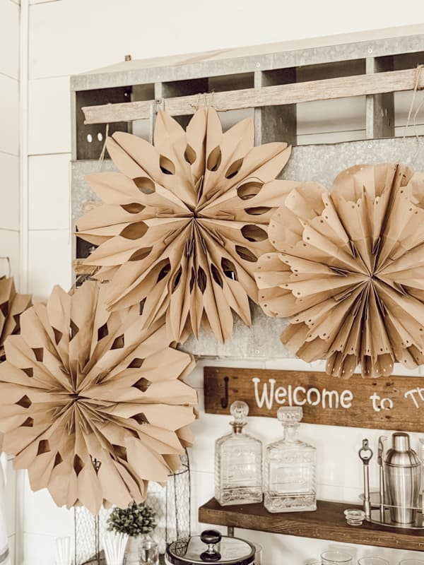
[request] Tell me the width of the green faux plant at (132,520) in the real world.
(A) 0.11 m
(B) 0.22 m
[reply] A
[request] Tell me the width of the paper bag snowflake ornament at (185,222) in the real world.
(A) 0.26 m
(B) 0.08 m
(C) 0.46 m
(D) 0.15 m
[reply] C
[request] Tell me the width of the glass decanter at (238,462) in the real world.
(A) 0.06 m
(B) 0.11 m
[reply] B
